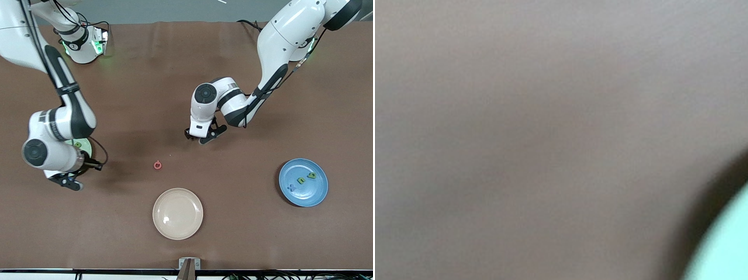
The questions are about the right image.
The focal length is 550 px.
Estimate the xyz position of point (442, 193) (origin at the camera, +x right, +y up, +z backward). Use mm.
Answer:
(-48, -22, -221)

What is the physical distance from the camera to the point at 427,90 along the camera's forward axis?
0.214m

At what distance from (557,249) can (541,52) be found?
79 mm

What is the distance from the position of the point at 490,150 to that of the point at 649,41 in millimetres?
74

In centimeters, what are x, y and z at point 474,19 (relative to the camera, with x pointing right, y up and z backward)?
(-3.2, 4.4, -20.9)

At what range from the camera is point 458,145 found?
217mm

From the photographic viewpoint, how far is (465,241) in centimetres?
22.4

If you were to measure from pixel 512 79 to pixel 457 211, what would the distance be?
0.190ft

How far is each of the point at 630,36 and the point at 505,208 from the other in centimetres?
8.3

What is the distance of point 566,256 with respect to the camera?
223 mm

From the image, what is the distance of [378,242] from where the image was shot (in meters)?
0.225

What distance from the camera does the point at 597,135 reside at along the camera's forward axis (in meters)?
0.215

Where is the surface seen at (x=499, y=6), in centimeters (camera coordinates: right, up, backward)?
(-2.2, 4.8, -20.8)

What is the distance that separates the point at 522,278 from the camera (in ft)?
0.740

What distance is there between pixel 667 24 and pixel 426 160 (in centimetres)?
10.6

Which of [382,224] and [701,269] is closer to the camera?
[701,269]

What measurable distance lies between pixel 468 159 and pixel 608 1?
0.080 m

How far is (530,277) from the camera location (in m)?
0.225

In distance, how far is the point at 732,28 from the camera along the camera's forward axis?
8.15 inches
